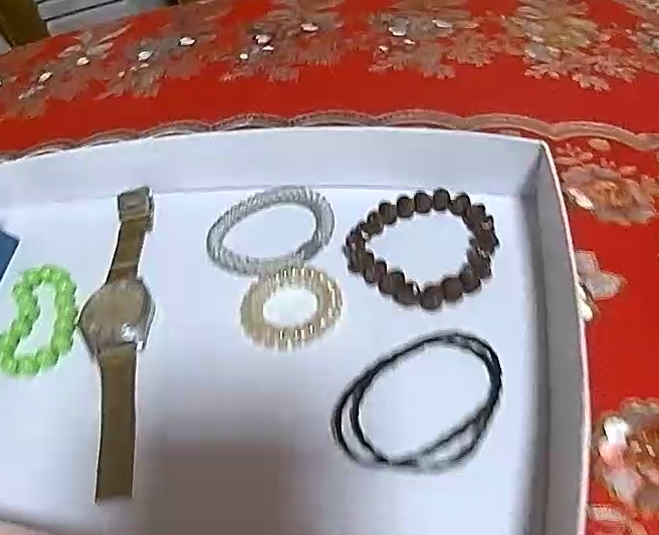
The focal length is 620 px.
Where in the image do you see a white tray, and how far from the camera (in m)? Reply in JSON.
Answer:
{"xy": [565, 360], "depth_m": 0.207}

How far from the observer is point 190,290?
0.28 m

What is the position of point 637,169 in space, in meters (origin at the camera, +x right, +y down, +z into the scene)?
(0.168, -0.063, 0.311)

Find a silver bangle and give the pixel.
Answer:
[270,230]

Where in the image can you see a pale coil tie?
(290, 307)

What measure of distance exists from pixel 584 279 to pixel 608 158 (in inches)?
3.97

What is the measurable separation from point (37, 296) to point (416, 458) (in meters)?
0.20

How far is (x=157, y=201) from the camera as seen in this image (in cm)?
33.0

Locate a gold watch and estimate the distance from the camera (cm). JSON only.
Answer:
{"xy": [120, 320], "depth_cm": 25.9}

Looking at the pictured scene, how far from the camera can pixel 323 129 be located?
11.69 inches

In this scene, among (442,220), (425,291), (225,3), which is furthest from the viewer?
(225,3)

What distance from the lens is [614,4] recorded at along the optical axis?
0.48 metres

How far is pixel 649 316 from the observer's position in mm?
241

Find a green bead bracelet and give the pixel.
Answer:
(37,325)

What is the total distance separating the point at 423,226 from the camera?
0.936ft

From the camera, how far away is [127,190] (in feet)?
1.11

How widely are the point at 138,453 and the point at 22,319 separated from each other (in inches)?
4.05

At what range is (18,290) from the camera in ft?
0.94

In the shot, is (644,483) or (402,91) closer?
(644,483)

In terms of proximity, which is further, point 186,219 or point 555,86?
point 555,86

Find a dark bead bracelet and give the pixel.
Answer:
(424, 260)

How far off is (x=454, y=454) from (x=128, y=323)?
14.6cm

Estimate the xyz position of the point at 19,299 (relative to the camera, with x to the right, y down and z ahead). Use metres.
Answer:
(-0.153, 0.010, 0.283)
